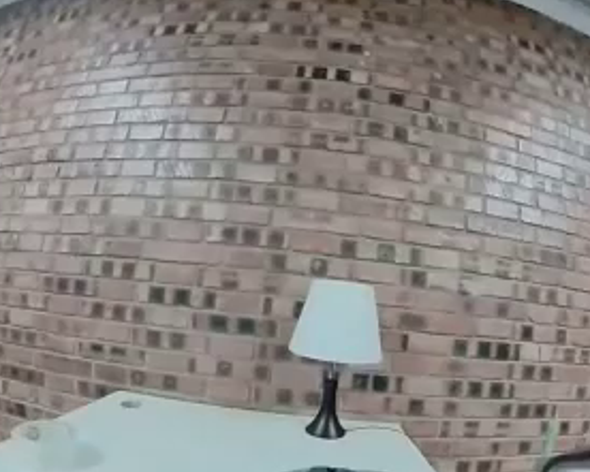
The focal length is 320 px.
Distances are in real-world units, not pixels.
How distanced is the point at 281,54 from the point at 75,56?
30.48 inches

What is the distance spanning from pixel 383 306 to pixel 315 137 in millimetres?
513

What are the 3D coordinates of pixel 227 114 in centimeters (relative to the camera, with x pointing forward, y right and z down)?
(96.5, -20.0, -36.6)

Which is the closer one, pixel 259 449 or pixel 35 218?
pixel 259 449

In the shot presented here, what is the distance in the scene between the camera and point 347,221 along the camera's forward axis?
2.864ft

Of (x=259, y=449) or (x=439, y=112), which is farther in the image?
(x=439, y=112)

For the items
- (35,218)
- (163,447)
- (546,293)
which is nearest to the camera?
(163,447)

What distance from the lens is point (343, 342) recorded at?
2.008 ft

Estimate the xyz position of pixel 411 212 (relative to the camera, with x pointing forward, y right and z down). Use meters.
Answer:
(0.872, 0.321, -0.073)

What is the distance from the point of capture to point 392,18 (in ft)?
3.42

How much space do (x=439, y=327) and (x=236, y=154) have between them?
74.5 cm

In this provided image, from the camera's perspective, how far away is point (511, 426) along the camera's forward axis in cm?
71.3

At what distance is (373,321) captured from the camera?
655mm

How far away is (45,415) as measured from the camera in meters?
0.78

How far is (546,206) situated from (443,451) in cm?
82.7

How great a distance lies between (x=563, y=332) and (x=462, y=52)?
39.04 inches

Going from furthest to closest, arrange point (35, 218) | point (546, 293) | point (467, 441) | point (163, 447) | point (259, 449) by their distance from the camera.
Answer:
1. point (35, 218)
2. point (546, 293)
3. point (467, 441)
4. point (259, 449)
5. point (163, 447)

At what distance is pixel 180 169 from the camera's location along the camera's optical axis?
93.0cm

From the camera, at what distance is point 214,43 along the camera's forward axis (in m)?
1.03

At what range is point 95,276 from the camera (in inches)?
34.27

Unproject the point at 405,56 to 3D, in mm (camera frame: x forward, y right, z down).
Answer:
(998, 344, -603)

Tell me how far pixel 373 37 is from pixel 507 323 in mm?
1005

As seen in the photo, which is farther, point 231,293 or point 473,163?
point 473,163
